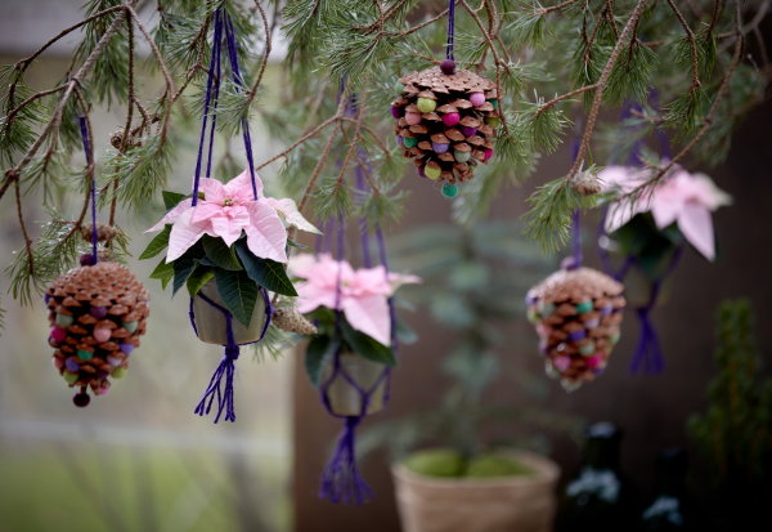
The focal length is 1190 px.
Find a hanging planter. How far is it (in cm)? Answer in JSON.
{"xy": [225, 241], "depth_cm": 94.4}
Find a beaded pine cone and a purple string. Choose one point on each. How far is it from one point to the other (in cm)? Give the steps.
Beaded pine cone: pixel (95, 325), depth ≈ 97.2 cm
Purple string: pixel (91, 186), depth ≈ 98.7 cm
Offset in the image plane ≈ 11.4 cm
Depth offset = 98.7 - 97.2 = 1.5 cm
Total distance = √(offset in the image plane² + depth offset²) = √(11.4² + 1.5²) = 11.5 cm
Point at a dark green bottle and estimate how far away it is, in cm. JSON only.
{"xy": [668, 495], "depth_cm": 156.7}
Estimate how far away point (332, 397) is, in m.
1.193
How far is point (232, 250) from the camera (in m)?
0.964
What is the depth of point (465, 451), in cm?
186.4
